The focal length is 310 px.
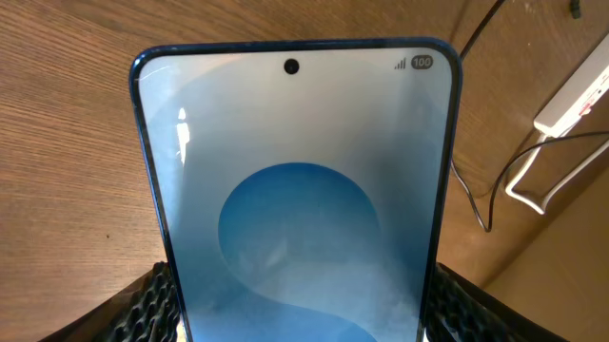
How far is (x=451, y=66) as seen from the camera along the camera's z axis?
0.223 feet

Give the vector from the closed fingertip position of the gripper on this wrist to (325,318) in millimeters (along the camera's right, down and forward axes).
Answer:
(7, 12, 1)

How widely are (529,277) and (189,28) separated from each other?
2.918ft

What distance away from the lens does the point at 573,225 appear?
69.2 centimetres

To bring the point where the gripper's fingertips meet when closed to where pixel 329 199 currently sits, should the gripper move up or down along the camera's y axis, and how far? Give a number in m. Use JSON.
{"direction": "up", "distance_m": 0.026}

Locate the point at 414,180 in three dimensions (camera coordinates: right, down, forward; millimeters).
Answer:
(28, 2, 79)

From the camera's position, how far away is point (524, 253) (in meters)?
0.75

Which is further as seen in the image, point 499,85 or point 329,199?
point 499,85

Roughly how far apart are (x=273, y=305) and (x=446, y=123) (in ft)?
0.23

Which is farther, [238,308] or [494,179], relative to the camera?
[494,179]

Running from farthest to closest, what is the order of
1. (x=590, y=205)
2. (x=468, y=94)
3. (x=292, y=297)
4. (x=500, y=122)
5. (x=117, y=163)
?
(x=590, y=205) → (x=500, y=122) → (x=468, y=94) → (x=117, y=163) → (x=292, y=297)

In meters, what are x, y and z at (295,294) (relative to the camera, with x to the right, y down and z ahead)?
(-0.003, 0.037, 0.093)

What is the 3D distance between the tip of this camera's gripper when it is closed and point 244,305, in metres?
0.02

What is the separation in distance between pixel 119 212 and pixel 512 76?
0.39 meters

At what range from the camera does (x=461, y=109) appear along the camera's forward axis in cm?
31.9

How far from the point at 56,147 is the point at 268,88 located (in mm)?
166

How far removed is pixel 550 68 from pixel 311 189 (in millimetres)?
407

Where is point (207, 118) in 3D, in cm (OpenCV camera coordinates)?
(-2.3, -1.3, 7.4)

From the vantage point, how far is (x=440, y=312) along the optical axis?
8.4 cm

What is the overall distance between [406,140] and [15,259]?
0.26 meters

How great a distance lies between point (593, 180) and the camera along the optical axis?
67.5 centimetres

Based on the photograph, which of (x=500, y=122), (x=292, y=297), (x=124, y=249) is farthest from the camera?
(x=500, y=122)

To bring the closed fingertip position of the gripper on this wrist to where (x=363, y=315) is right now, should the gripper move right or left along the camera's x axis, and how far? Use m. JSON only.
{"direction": "right", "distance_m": 0.019}

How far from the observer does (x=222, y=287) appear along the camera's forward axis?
9.2cm

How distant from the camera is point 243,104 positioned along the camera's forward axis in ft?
0.24

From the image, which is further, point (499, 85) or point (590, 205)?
point (590, 205)

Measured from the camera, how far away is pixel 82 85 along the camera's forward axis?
0.16 m
